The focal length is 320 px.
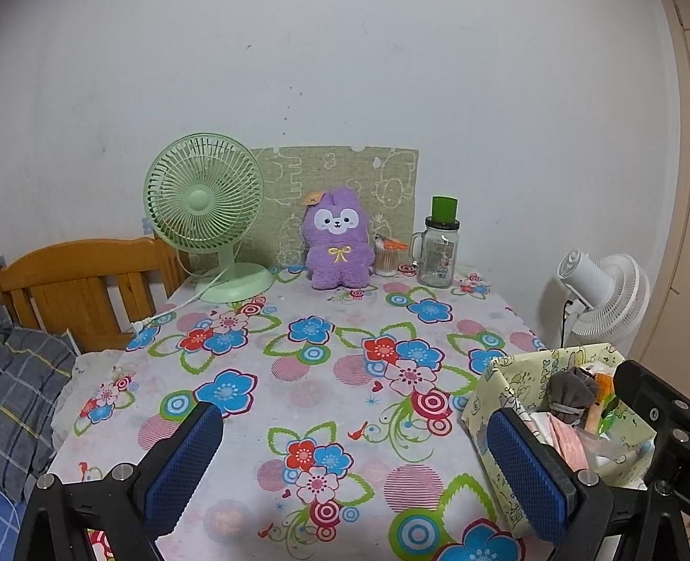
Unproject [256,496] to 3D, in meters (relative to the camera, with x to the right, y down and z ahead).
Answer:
(-0.084, 0.197, 0.237)

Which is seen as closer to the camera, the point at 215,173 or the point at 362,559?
the point at 362,559

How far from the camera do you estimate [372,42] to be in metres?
0.571

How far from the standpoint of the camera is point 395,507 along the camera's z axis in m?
0.229

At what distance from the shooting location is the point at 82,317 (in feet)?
2.416

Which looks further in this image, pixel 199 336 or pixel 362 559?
pixel 199 336

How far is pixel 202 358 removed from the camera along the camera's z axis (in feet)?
1.415

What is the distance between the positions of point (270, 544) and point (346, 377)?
0.236 metres

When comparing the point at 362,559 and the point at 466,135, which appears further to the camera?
the point at 466,135

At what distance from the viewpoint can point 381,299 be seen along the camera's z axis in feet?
1.979

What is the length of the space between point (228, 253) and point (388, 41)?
592 mm

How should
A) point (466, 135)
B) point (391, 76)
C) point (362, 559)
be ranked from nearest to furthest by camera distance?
point (362, 559)
point (391, 76)
point (466, 135)

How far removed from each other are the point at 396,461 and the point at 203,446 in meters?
0.246

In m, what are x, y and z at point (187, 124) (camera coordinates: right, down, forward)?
(-0.363, -0.372, 0.617)

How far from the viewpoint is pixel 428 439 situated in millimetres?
302

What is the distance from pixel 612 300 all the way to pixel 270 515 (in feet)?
2.818

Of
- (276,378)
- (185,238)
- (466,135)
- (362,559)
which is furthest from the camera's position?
(466,135)

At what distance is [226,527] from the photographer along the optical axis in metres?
0.203

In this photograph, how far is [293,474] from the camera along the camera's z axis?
26.5 centimetres

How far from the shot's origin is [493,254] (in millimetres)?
786

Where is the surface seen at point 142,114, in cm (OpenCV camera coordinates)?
(-49.1, -42.0, 58.8)

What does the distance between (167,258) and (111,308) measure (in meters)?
0.302

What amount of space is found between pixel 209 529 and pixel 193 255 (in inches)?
26.33
